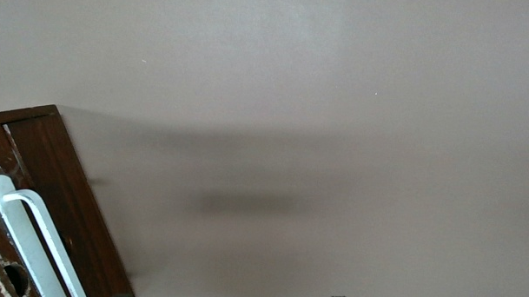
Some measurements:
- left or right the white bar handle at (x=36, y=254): left
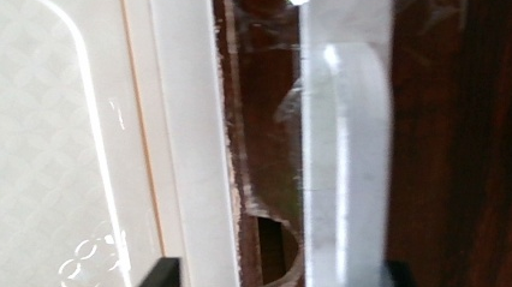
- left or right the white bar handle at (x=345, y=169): right
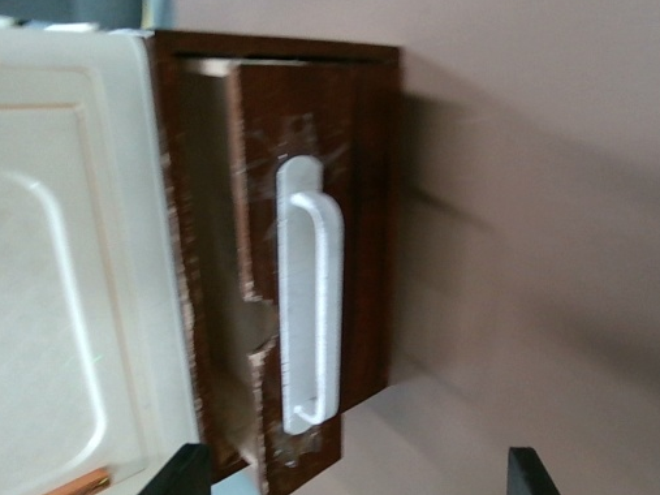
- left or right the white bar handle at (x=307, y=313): left
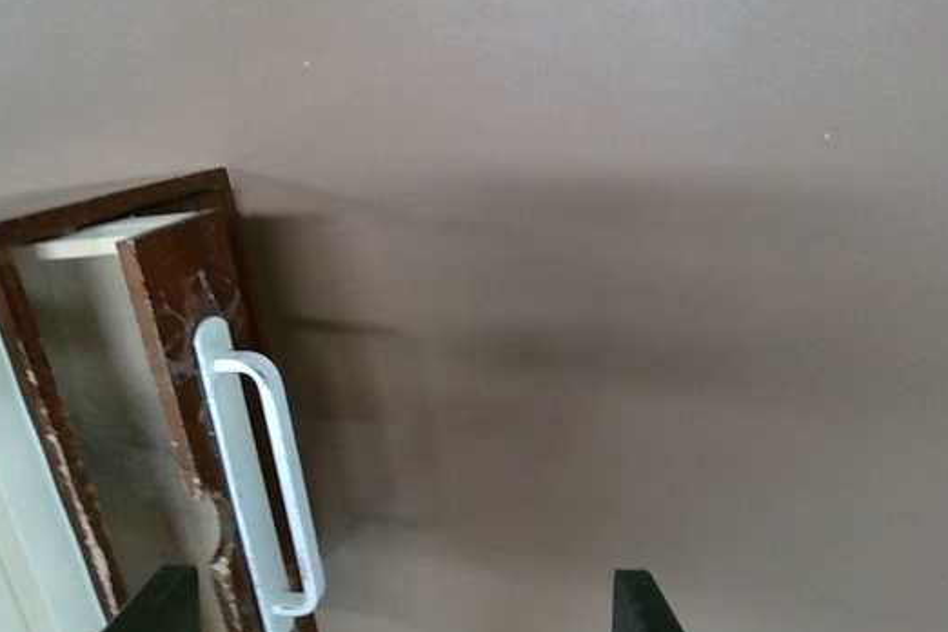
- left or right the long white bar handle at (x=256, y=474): left
